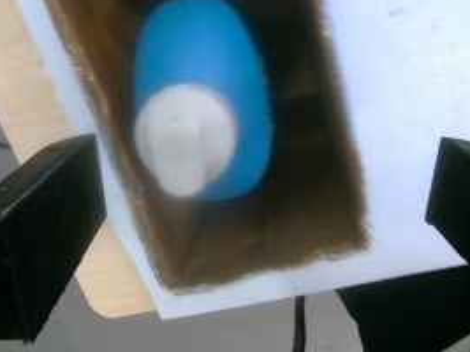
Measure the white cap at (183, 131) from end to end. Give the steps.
True span ≈ 3.2 cm
Edges: (156, 93), (217, 177)
Apparent span = √((217 - 156)² + (177 - 93)²) = 104 px
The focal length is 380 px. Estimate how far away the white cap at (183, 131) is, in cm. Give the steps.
Depth = focal length × true span / apparent span = 380 × 3.2 / 104 = 11.7 cm
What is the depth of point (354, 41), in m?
0.28
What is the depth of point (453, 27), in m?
0.27
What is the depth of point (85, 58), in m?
0.15
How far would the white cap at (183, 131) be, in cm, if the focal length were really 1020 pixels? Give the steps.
Depth = focal length × true span / apparent span = 1020 × 3.2 / 104 = 31.4 cm
